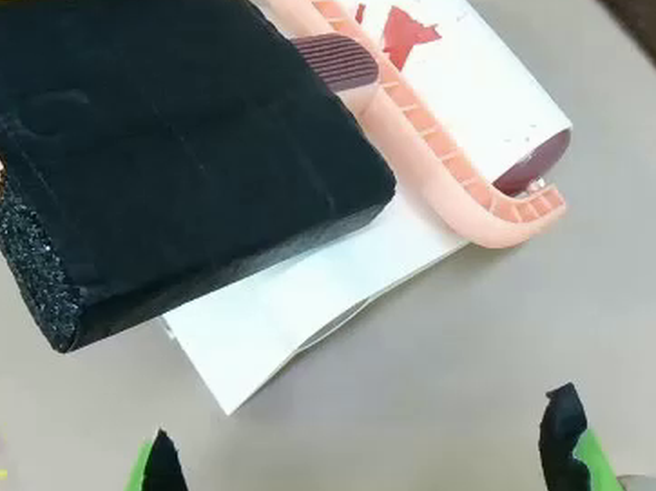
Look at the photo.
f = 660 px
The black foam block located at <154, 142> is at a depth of 123 mm.
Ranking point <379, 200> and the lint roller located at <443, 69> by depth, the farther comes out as the lint roller located at <443, 69>.
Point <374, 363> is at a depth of 241 mm.
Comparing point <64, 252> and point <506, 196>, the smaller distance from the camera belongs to point <64, 252>.
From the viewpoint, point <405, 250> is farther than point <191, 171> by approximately 54 mm.
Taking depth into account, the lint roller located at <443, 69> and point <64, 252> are 132 mm apart.
